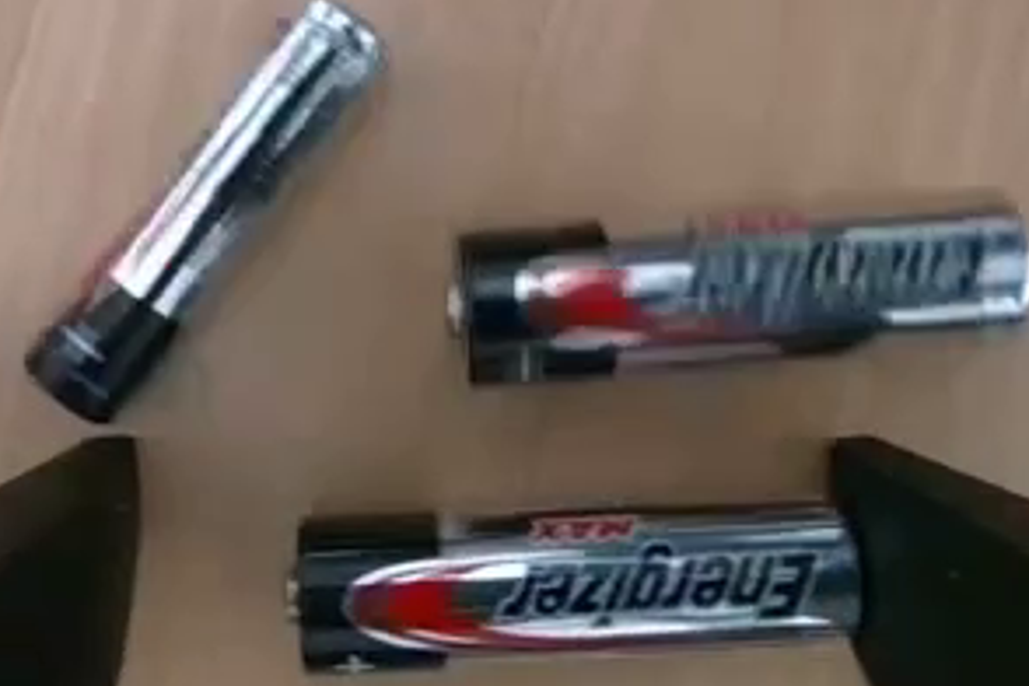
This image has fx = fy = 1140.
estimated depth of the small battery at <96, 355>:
10.2 cm
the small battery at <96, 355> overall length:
4.4 cm
